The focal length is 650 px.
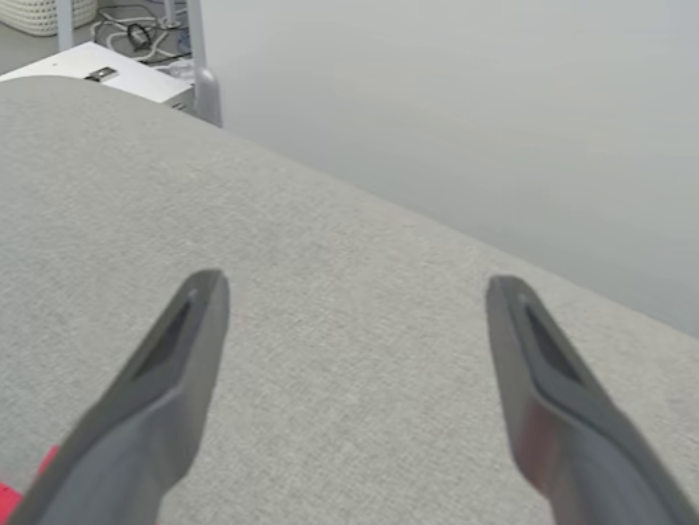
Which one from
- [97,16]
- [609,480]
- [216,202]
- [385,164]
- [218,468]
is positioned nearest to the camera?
[609,480]

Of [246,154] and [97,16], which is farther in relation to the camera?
[97,16]

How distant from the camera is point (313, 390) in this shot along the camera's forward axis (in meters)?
0.372

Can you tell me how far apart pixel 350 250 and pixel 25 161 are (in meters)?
0.283

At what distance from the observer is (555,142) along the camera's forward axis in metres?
0.625

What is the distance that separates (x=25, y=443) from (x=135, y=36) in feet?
4.600

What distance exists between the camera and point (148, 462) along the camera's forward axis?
0.079 metres

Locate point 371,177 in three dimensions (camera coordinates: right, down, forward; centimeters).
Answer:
(2.9, -10.7, 81.1)

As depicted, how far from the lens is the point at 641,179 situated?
1.946ft

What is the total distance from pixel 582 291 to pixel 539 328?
16.36 inches

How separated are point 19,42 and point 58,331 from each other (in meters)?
1.558

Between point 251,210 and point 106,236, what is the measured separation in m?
0.107

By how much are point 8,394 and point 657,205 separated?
0.544 metres

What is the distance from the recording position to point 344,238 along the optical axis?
480mm

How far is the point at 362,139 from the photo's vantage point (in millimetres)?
786

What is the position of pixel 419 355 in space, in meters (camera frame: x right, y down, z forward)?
(0.043, 0.056, 0.397)

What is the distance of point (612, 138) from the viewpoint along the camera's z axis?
59.0cm

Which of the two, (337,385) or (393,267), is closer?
(337,385)

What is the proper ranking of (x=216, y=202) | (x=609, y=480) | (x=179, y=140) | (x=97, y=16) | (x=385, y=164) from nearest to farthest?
1. (x=609, y=480)
2. (x=216, y=202)
3. (x=179, y=140)
4. (x=385, y=164)
5. (x=97, y=16)

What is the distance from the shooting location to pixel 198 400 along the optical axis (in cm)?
9.2

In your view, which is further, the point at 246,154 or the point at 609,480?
the point at 246,154

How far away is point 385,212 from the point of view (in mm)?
523

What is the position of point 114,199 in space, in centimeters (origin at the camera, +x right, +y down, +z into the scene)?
(-17.9, -4.9, 48.8)
